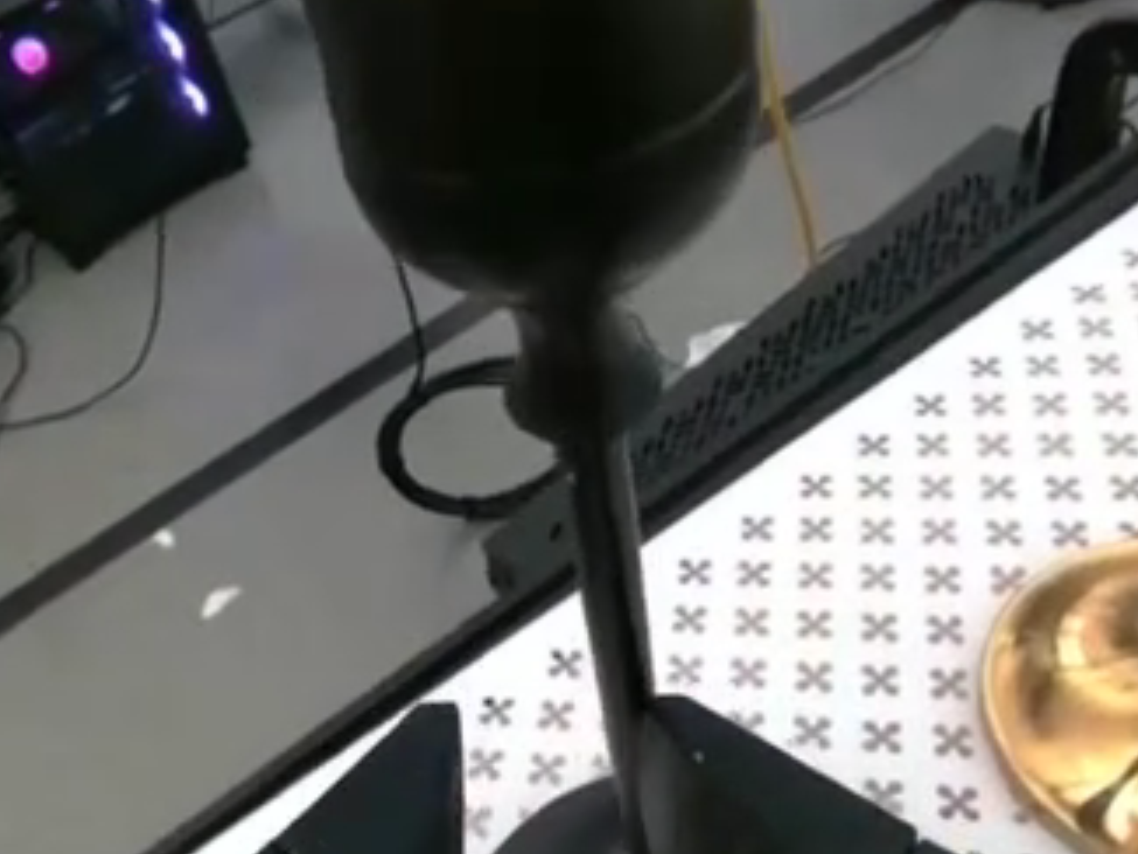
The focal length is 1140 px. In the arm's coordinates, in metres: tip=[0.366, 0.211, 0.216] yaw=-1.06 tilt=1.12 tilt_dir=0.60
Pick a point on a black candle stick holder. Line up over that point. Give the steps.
Black candle stick holder: pixel (540, 110)
Where the gripper would land: (541, 738)
Gap right in the image ≈ 0.007 m
Gap up in the image ≈ -0.003 m
Image right, in the arm's axes = (cos(yaw), sin(yaw)) = (cos(-1.06), sin(-1.06)) = (0.489, -0.872)
Image up, in the arm's axes = (-sin(yaw), cos(yaw)) = (0.872, 0.489)
Move = gap right · image right + gap up · image up = 0.007 · (0.489, -0.872) + (-0.003) · (0.872, 0.489) = (0.001, -0.008) m
New position = tip + move = (0.366, 0.211) + (0.001, -0.008) = (0.367, 0.203) m
Distance to move = √(0.001² + (-0.008)²) = 0.008 m
Already lined up (within 0.02 m)? 0.008 < 0.02, so yes
